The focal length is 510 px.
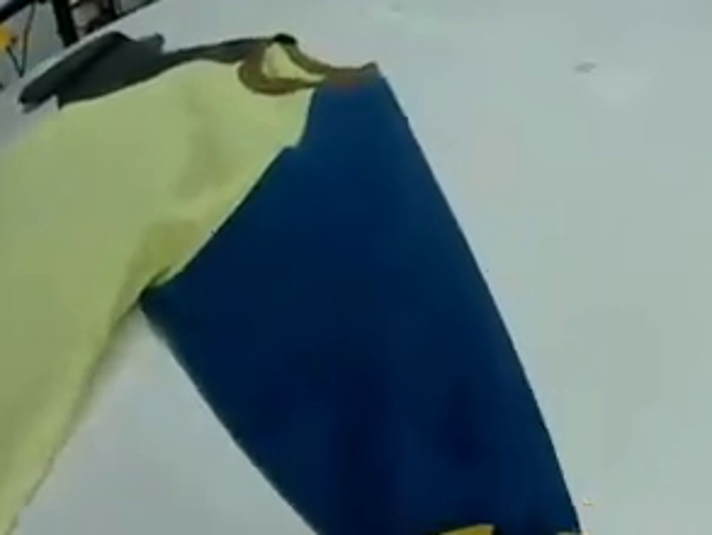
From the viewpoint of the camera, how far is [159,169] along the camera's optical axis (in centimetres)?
29.3

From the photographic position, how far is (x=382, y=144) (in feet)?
0.86

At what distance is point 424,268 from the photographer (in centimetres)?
19.4

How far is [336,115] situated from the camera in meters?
0.29

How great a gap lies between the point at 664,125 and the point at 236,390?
26.9 centimetres

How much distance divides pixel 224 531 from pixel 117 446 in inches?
2.30

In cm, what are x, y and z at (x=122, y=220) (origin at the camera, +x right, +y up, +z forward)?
(-13.1, 2.7, 26.4)

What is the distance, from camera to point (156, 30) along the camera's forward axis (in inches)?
22.15

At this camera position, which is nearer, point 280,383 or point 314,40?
point 280,383

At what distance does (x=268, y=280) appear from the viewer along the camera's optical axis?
7.93 inches

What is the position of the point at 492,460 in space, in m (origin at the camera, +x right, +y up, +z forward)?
(0.037, -0.055, 0.136)

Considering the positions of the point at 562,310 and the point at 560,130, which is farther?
the point at 560,130

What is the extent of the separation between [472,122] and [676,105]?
13.8 centimetres

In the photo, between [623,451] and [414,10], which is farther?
[414,10]

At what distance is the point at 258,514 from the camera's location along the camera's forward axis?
0.15 m

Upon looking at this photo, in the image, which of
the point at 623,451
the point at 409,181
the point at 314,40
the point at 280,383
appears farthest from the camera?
the point at 314,40

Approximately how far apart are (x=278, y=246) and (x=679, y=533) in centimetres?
18.0

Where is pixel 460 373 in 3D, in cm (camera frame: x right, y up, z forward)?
(3.3, -3.4, 16.1)

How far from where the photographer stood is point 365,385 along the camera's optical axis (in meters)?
0.16

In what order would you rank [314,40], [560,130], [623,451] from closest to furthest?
[623,451]
[560,130]
[314,40]

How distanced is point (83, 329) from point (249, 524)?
0.12 metres

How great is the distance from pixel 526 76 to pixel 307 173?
0.556 ft

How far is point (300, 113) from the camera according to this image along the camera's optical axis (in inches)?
11.88
